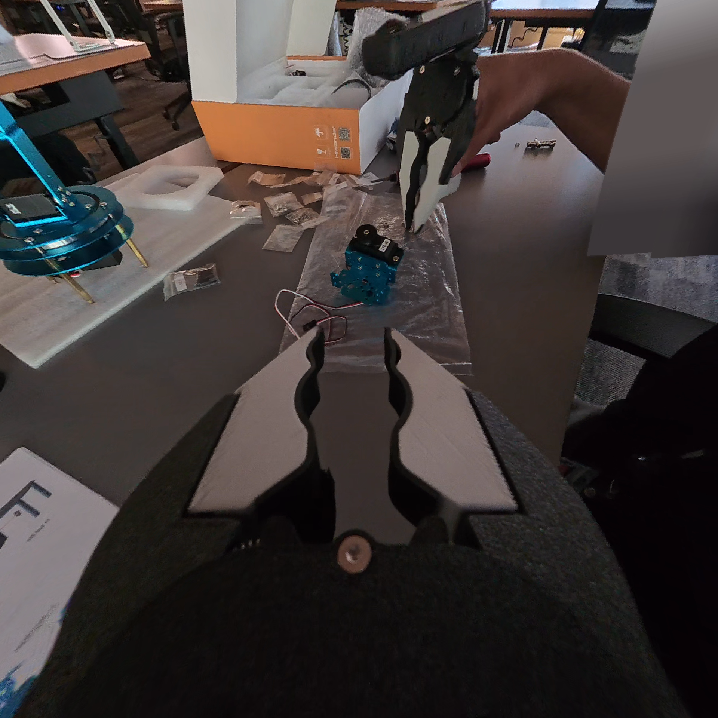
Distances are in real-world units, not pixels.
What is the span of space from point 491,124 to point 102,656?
1.443ft

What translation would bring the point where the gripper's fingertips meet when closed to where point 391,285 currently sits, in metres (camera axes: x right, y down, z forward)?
(0.036, -0.066, 0.179)

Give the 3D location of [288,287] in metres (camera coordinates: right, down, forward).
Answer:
(-0.078, -0.080, 0.337)

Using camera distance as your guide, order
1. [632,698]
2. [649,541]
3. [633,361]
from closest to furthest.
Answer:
1. [632,698]
2. [649,541]
3. [633,361]

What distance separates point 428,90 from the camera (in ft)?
0.993

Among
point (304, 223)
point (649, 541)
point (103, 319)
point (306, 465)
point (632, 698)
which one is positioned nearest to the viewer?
point (632, 698)

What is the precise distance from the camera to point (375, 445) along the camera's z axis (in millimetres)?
228

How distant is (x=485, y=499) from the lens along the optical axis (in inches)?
2.54

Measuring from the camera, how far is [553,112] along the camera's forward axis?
343 millimetres

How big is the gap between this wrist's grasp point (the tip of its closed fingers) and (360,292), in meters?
0.169

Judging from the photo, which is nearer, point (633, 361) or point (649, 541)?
point (649, 541)

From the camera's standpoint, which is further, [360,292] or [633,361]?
[633,361]

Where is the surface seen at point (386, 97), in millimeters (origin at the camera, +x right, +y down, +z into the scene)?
(47, -440, 506)

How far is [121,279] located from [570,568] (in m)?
0.448

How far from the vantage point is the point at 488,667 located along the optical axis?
1.58 inches

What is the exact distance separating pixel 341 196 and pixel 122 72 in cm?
615.2

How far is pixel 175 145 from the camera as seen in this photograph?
2672 mm

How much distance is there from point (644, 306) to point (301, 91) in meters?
0.660

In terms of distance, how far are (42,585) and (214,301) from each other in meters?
0.249

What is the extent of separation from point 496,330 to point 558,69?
0.929ft

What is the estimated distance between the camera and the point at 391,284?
0.332 m

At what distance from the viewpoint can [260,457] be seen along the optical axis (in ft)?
0.239

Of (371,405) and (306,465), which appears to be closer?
(306,465)

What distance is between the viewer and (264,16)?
53.6cm

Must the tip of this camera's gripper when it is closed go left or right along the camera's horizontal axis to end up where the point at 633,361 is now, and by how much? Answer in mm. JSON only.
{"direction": "right", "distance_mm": 1036}

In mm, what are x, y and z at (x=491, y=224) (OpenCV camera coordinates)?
(174, -176, 395)

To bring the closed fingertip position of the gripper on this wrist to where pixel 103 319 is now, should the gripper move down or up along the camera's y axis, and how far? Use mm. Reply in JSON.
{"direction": "up", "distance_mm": 27}
